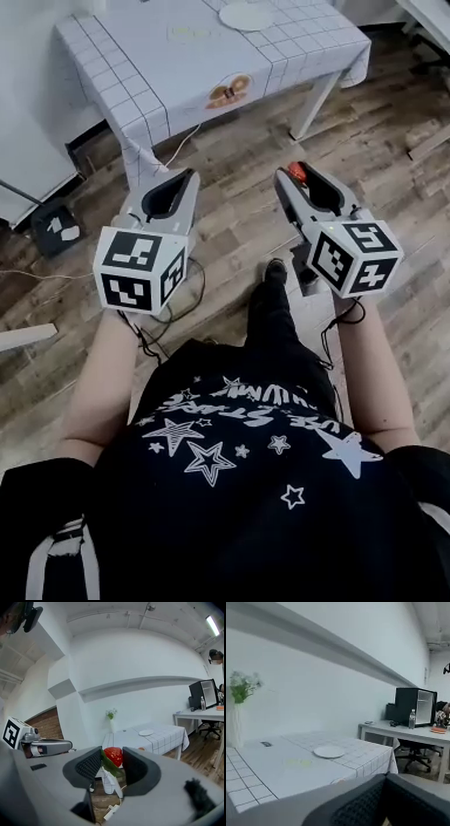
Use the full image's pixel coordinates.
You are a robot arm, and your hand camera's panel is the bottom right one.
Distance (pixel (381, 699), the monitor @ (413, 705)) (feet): 1.7
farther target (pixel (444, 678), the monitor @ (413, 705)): pixel (444, 678)
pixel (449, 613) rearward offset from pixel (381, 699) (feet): 1.0
